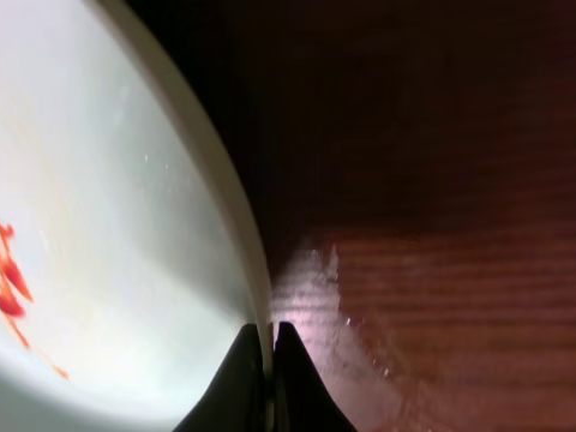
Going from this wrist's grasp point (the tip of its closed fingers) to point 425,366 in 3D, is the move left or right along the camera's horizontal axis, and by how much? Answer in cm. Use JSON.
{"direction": "right", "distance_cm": 5.1}

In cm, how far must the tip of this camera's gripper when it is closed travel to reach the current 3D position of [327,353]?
4.7

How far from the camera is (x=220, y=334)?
4.99 inches

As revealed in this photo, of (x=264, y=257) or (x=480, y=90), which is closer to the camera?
(x=480, y=90)

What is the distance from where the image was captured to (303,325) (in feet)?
0.44

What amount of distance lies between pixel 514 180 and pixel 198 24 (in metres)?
0.10

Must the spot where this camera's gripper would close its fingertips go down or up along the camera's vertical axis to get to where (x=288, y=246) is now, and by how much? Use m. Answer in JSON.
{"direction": "up", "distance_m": 0.025}

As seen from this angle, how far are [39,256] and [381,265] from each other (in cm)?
12.5

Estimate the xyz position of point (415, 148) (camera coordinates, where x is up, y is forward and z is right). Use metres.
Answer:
(0.019, 0.111, 0.036)

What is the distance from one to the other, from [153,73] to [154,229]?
0.157 feet

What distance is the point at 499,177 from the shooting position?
0.11m

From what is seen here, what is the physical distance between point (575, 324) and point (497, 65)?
79mm

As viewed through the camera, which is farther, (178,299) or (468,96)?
(178,299)

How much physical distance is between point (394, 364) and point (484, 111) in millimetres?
84

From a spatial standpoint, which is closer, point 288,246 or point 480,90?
point 480,90

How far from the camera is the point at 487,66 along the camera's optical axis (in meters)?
0.10

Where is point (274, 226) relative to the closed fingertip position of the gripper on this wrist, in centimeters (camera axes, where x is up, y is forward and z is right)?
(3.1, 3.0, 0.2)

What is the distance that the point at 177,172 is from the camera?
0.375 ft

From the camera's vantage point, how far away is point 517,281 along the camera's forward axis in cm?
11.8

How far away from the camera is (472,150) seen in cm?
10.9

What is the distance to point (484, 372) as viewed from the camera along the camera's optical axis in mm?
128

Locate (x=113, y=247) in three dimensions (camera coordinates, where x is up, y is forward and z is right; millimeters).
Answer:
(-11, 131, -61)

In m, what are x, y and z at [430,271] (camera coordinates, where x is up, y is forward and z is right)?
(-0.017, 0.121, 0.043)

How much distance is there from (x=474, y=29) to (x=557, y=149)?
38 millimetres

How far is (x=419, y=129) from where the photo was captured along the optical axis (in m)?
0.11
